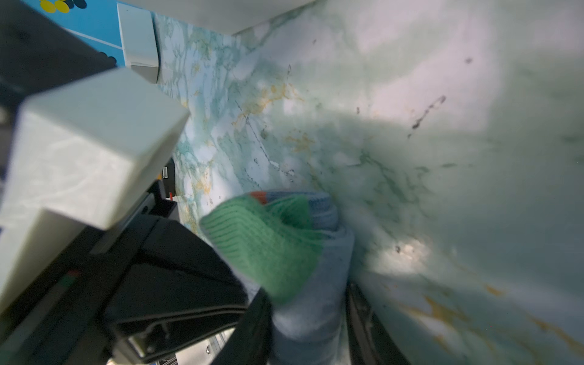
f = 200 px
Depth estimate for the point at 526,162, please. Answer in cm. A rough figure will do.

5 cm

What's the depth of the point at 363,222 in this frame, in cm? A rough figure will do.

9 cm

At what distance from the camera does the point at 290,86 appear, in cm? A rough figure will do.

11 cm

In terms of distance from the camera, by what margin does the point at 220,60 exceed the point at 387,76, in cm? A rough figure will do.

10 cm

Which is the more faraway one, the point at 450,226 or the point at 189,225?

the point at 189,225

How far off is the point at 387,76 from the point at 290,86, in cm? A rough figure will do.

6 cm

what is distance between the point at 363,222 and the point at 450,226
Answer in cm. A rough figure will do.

3 cm

